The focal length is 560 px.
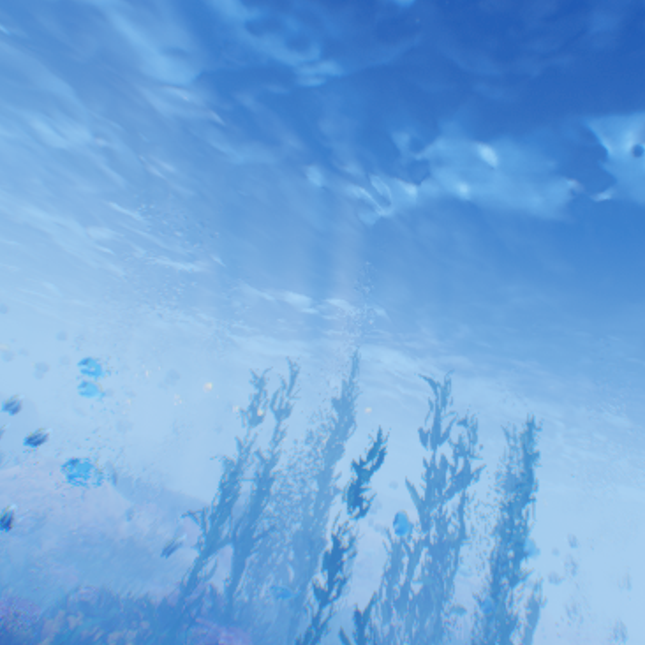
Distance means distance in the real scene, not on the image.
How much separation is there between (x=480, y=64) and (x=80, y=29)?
31.2 ft

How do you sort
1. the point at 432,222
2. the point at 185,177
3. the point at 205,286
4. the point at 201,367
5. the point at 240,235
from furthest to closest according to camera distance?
the point at 201,367, the point at 205,286, the point at 240,235, the point at 185,177, the point at 432,222

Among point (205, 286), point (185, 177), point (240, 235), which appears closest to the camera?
point (185, 177)

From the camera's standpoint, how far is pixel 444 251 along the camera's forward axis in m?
17.9

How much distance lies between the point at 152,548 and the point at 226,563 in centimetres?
616

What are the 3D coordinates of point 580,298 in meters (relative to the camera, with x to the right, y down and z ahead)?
(8.73, -0.80, 17.91)

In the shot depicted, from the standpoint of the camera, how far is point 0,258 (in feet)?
122

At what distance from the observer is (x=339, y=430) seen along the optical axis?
17662 millimetres

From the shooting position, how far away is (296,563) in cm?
1694

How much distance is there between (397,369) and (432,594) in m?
20.1

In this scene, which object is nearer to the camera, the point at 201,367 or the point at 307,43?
the point at 307,43

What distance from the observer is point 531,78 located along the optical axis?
10124 millimetres

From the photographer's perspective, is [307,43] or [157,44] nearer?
[307,43]

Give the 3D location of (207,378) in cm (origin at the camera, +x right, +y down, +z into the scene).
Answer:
(-1057, 499, 5762)

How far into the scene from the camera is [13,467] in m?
23.2

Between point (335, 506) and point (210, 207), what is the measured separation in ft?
103

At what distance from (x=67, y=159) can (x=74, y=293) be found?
2102 centimetres

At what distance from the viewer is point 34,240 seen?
3149 centimetres

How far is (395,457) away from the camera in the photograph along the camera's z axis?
2917 inches

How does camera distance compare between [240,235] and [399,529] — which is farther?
[240,235]

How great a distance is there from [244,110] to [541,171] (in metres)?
7.67

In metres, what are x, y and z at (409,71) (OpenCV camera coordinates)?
(1.83, -5.24, 11.13)

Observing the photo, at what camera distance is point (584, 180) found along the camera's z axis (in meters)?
12.3
